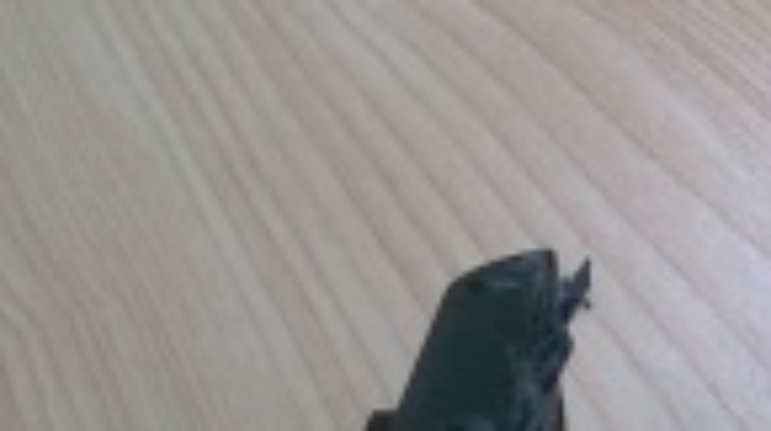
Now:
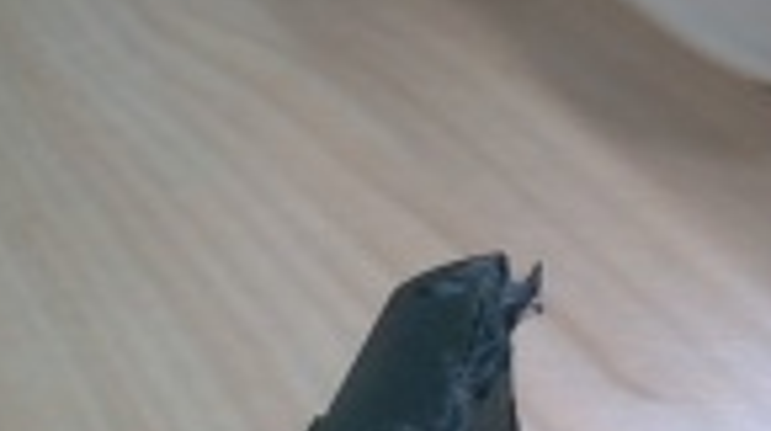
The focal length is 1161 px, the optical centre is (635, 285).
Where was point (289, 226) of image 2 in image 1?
[570, 220]
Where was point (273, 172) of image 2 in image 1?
[548, 146]
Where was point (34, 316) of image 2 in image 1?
[250, 293]
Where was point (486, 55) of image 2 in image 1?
out of view
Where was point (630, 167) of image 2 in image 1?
out of view
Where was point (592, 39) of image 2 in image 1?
out of view
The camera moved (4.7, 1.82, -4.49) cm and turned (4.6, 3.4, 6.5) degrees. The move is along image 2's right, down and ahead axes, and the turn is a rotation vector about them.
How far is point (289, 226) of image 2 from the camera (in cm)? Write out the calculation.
Match in image 1: (570, 220)
Lens distortion: small
Without the rotation = (570, 220) rotated by (-4.6, -3.4, -6.5) degrees = (499, 325)
Parallax in x = 499 - 289 = 210 px
Pixels from centre = 499 - 635 = -136 px
Depth = (focal length × move right - pixels from centre × move ahead) / parallax = (1161 × 4.7 - (-136) × (-4.49)) / 210 = (5456.7 - 610.64) / 210 = 4846.06 / 210 = 23.1 cm
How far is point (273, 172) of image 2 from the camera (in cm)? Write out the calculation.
Match in image 1: (548, 146)
Lens distortion: small
Without the rotation = (548, 146) rotated by (-4.6, -3.4, -6.5) degrees = (469, 254)
Parallax in x = 469 - 273 = 196 px
Pixels from centre = 469 - 635 = -166 px
Depth = (focal length × move right - pixels from centre × move ahead) / parallax = (1161 × 4.7 - (-166) × (-4.49)) / 196 = (5456.7 - 745.34) / 196 = 4711.36 / 196 = 24.0 cm
